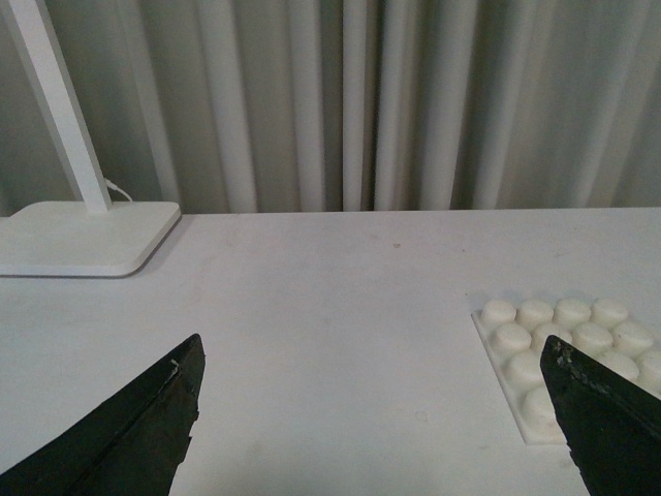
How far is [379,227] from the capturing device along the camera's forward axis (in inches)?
21.85

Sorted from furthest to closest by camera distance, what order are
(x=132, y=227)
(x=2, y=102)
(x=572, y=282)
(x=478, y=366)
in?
(x=2, y=102)
(x=132, y=227)
(x=572, y=282)
(x=478, y=366)

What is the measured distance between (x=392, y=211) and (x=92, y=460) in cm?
56.9

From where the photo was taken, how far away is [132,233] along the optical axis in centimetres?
49.1

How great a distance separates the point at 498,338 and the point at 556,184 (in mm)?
368

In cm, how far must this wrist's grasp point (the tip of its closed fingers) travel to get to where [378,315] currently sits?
29.2

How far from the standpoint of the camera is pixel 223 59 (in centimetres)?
50.7

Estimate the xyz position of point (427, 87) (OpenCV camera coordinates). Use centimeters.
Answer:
(12.5, -21.6, 53.5)

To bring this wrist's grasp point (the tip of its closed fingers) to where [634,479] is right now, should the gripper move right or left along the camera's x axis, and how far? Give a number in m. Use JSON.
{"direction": "right", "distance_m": 0.047}

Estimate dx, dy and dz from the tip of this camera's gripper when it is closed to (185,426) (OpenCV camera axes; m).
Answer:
(-0.040, 0.015, -0.011)

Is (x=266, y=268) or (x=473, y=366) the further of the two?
(x=266, y=268)

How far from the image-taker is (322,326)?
0.375 m

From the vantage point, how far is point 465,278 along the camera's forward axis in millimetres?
440

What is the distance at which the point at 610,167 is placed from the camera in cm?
57.7

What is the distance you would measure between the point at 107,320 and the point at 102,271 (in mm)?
77

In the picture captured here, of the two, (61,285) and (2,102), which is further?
(2,102)

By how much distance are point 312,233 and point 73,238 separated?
28.8 cm

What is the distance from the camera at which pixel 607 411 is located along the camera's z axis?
0.078 metres

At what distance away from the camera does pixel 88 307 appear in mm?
405

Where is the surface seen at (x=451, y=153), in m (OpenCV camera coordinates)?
(0.164, -0.135, 0.556)

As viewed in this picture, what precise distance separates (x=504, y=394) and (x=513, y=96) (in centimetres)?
37.5

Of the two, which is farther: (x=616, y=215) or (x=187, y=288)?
(x=616, y=215)

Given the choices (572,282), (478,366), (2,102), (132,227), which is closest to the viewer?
(478,366)

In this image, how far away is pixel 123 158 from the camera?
0.600m

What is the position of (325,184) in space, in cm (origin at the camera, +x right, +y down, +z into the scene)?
(-0.7, -10.1, 60.7)

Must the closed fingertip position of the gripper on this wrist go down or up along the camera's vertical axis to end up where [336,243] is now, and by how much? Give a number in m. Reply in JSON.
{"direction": "up", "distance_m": 0.035}

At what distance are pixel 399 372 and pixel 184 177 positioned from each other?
44.0 cm
